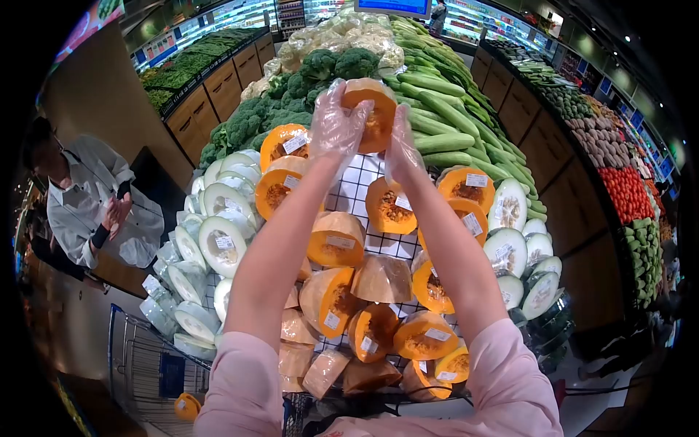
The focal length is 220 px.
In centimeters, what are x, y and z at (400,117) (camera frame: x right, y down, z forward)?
(8.6, -19.5, 36.9)

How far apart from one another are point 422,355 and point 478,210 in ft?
1.305

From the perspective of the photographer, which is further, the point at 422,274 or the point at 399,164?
the point at 422,274

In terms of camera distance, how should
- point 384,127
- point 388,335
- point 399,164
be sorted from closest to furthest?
point 399,164 < point 384,127 < point 388,335

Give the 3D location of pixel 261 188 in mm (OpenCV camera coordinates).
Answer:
(-203, -80, 462)

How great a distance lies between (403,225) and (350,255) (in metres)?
0.146

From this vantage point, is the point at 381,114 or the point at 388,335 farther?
the point at 388,335

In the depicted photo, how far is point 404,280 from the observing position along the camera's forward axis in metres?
0.460

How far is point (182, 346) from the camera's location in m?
0.449

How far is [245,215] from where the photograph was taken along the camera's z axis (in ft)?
1.688

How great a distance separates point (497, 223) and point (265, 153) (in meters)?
0.647

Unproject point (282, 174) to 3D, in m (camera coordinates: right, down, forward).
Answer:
(-0.150, -0.106, 0.446)

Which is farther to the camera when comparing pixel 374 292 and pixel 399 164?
pixel 374 292

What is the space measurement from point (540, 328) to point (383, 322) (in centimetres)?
57.2

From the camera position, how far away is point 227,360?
181mm

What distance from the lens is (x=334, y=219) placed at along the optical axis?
1.555 feet

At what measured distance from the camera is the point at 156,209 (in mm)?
802

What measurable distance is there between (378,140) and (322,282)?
32.1cm

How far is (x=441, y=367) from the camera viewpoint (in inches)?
18.93

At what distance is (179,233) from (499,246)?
944 millimetres

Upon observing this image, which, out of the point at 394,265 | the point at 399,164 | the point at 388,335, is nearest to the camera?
the point at 399,164

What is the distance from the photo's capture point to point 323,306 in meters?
0.431

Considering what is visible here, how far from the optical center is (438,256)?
341 mm
